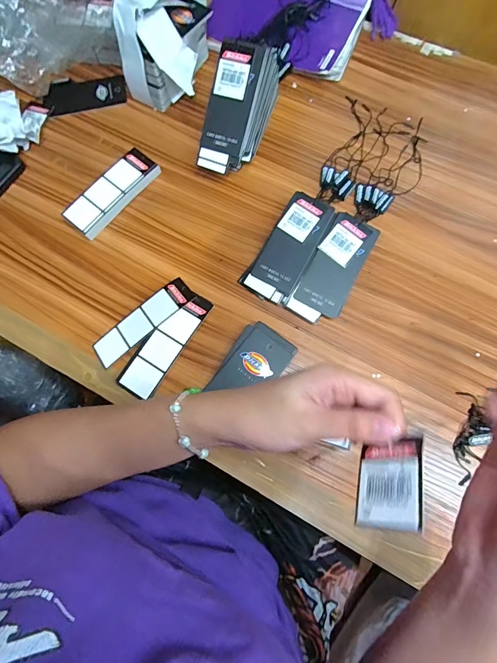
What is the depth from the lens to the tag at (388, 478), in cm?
19.0
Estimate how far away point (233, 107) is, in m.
0.379
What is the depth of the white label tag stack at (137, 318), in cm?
38.0
